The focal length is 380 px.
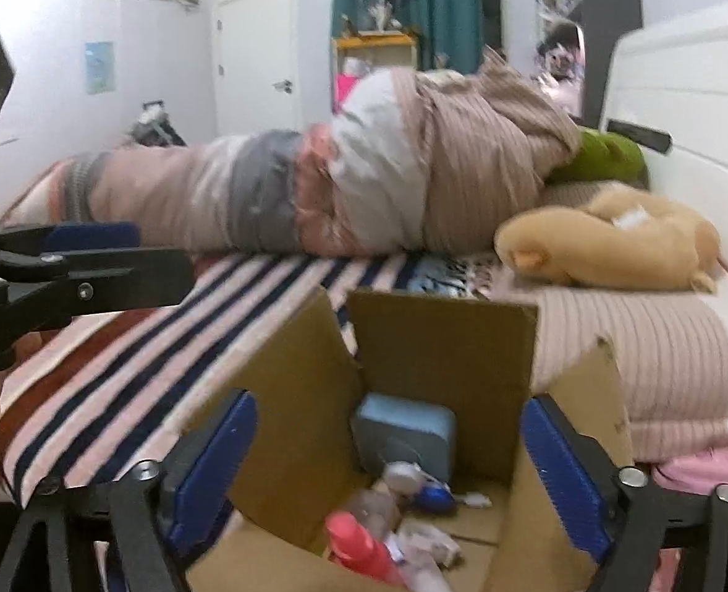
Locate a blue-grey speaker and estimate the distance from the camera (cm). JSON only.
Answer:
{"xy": [405, 432], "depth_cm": 26.5}

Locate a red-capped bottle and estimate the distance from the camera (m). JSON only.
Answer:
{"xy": [362, 549], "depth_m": 0.161}

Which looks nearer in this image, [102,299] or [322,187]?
[102,299]

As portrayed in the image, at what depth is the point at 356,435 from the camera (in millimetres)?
291

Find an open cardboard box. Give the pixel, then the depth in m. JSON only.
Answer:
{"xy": [442, 354], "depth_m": 0.251}

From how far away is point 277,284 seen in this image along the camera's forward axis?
664 mm

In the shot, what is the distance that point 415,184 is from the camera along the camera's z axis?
1.976 feet

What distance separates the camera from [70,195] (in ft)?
2.394

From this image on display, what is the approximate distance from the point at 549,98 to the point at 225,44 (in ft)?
11.118

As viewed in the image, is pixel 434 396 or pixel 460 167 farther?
pixel 460 167

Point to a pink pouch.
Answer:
[714, 475]

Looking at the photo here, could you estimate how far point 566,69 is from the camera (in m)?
1.562

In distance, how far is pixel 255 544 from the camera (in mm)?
159

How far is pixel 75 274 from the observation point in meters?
0.086

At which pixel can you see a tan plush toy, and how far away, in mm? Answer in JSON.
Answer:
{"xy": [609, 243], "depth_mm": 392}

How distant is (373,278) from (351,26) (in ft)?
8.668

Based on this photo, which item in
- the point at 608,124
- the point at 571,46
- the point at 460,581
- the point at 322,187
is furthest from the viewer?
the point at 571,46

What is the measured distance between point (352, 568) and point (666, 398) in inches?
11.30

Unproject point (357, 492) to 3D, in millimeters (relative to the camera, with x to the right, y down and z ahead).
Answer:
(-7, 150, 264)

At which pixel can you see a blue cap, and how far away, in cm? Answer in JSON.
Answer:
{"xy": [435, 497], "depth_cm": 25.5}

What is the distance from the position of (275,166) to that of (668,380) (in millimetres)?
704

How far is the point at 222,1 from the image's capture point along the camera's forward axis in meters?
2.574

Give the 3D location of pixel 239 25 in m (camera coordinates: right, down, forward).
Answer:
(-1.175, -2.450, 2.680)
